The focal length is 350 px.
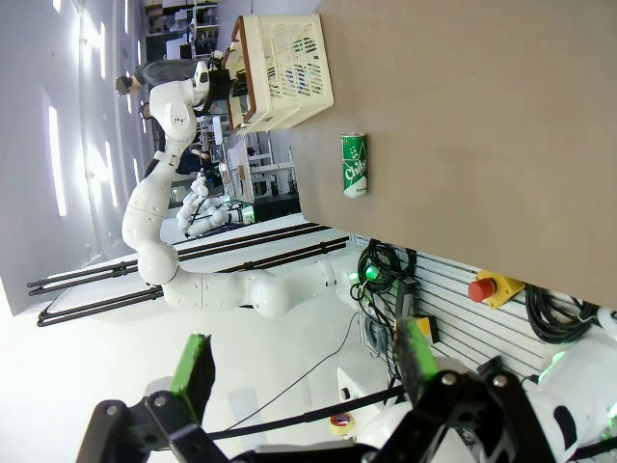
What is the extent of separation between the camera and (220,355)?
6.067ft

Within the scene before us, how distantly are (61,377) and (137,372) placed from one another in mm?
483

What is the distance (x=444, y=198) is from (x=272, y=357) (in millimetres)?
1701

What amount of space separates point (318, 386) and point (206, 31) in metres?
6.921

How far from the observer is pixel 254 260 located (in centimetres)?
173.0

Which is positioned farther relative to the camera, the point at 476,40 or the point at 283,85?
the point at 283,85

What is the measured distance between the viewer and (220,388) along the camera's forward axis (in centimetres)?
187.8

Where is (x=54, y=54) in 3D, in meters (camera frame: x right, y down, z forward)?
(-2.903, -2.098, 2.776)

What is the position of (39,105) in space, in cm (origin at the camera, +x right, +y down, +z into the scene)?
(-269.1, -132.5, 252.1)

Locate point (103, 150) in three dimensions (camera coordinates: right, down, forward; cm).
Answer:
(-299.5, -127.8, 434.1)

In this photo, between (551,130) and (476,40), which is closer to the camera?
(551,130)

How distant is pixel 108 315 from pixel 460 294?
165.7 centimetres

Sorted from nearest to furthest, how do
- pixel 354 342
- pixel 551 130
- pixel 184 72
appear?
pixel 551 130 → pixel 354 342 → pixel 184 72

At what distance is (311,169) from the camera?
1.052m

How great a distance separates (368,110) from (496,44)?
1.146ft

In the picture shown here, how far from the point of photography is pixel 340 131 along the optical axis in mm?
808

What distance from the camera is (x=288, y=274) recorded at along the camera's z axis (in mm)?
1021

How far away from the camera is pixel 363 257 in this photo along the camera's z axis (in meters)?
1.025

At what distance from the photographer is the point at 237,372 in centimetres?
190.8

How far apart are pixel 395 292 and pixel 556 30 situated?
2.567 feet

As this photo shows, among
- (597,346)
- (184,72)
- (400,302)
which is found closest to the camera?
(597,346)

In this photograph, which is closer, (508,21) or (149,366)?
(508,21)

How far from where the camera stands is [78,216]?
3.318 m
